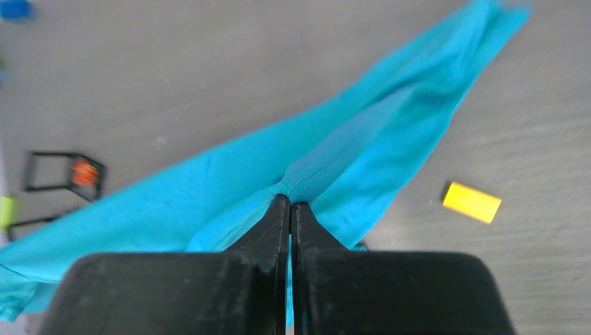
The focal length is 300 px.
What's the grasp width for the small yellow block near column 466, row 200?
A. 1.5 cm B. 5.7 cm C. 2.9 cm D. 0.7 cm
C
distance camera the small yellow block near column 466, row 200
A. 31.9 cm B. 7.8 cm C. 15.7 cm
A
